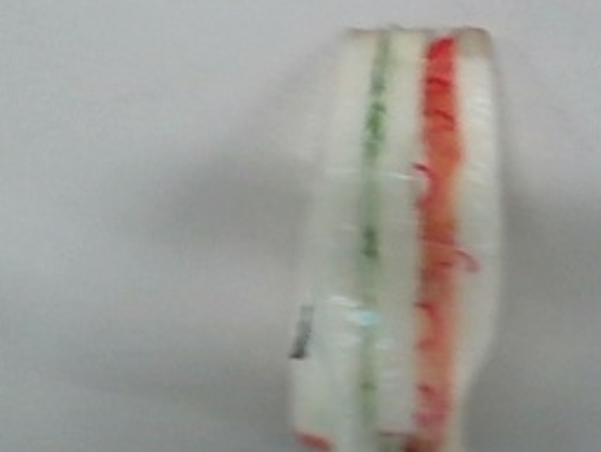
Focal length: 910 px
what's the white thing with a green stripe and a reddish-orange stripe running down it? a wrapped sandwich
Tell me the distance from the viewpoint to the spot at pixel (x=157, y=174). In inches, please. 12.4 inches
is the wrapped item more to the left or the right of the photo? to the right
Checking: how far is the sandwich near (x=396, y=270) from my camera right now, in inches? 9.8 inches
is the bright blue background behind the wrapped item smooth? the background isn't bright blue, it's a plain light grey.
